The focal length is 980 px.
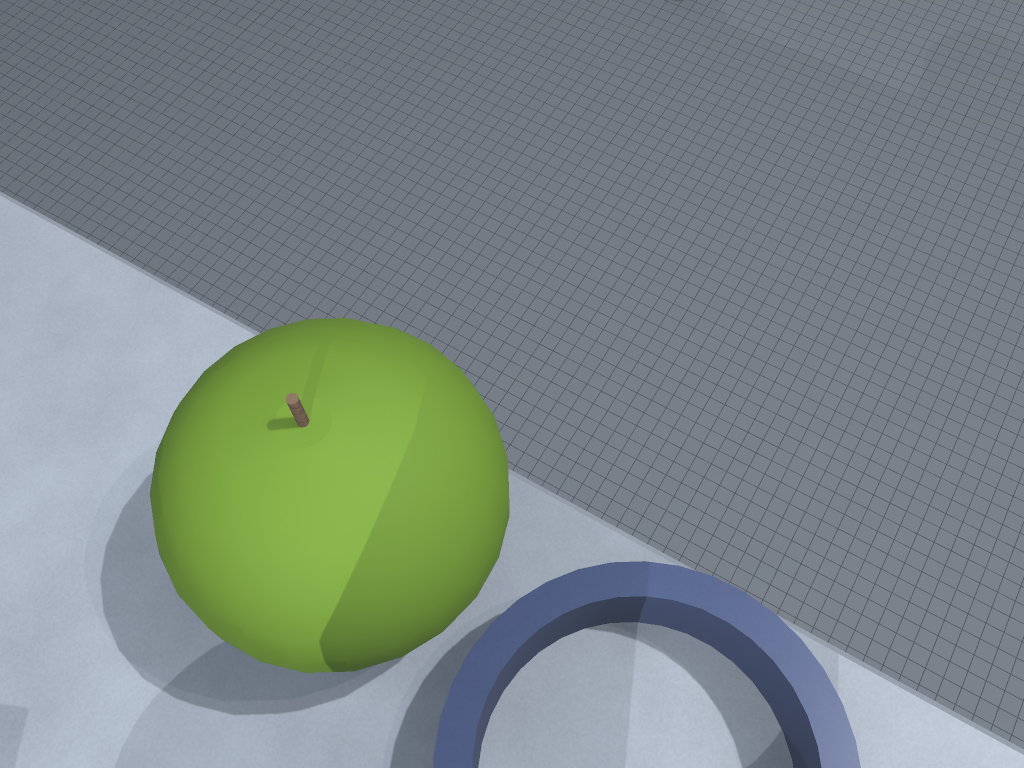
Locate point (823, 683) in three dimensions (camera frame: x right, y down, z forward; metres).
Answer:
(0.070, 0.067, 0.221)

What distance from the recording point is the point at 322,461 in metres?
0.19

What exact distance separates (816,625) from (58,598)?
2.434 feet

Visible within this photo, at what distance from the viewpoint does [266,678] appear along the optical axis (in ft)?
0.81

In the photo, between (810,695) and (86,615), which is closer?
(810,695)

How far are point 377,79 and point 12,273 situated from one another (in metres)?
0.94

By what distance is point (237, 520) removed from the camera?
0.632 feet

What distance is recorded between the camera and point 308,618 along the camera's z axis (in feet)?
0.64

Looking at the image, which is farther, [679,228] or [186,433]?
[679,228]

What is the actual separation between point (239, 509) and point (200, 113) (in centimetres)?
108.4

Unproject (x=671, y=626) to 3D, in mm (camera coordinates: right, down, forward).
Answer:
(41, 62, 249)

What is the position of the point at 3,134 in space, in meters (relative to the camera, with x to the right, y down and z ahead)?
(-0.602, -0.295, 1.159)

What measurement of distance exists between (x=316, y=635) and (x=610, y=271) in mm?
882

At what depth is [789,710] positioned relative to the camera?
8.99 inches

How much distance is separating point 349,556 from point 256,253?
0.93 meters

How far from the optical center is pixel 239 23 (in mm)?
1239

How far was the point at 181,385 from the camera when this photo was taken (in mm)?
287

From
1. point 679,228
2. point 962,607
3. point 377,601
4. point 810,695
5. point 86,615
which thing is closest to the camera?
point 377,601

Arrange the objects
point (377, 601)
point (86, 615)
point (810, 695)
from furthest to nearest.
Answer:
1. point (86, 615)
2. point (810, 695)
3. point (377, 601)

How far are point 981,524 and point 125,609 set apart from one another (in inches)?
33.44

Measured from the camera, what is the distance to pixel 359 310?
1.03m

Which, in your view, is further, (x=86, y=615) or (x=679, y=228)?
(x=679, y=228)

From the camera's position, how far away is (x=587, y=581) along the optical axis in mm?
233
